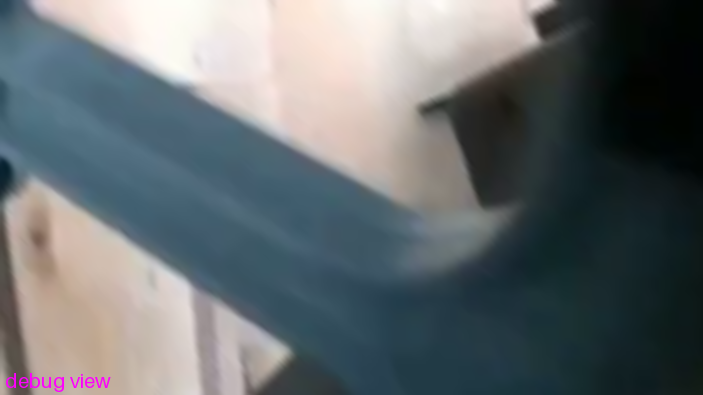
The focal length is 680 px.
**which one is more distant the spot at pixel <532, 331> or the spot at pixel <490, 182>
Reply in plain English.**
Ranking the spot at pixel <532, 331> and the spot at pixel <490, 182> by depth, the farther comes out as the spot at pixel <490, 182>.

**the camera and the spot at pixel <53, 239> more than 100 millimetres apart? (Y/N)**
Y

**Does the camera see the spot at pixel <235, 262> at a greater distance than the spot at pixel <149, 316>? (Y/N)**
N

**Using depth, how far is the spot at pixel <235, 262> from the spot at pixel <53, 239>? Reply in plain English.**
The spot at pixel <235, 262> and the spot at pixel <53, 239> are 185 millimetres apart.

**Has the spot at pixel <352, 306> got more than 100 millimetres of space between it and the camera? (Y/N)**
N

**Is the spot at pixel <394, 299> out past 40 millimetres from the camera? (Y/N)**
Y

